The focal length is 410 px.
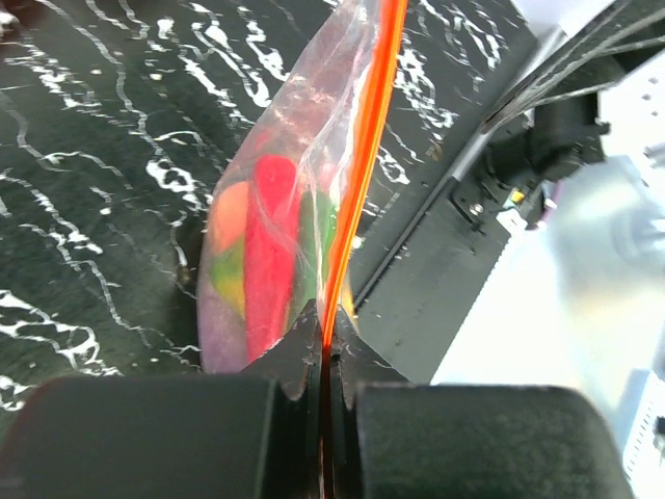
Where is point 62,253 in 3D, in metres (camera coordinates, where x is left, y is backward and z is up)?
(0.220, -0.325, 0.000)

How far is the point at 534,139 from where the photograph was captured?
1.490ft

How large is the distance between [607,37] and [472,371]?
41.7 cm

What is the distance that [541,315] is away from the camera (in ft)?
1.80

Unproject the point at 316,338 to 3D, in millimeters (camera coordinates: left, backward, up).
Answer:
(4, -102, -21)

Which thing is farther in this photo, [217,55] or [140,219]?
[217,55]

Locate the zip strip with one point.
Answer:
[358, 187]

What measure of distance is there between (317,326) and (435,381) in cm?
38.5

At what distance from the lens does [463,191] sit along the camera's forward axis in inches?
19.95

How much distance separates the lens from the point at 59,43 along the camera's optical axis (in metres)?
0.34

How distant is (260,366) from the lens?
0.08 metres

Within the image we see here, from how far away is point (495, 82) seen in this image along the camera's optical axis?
57.9 cm

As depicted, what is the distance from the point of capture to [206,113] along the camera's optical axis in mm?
391

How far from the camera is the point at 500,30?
598mm

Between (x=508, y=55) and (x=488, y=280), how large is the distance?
0.35m

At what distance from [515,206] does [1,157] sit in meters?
0.56

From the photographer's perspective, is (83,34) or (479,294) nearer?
(83,34)

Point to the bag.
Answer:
(265, 250)

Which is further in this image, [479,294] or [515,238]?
[515,238]
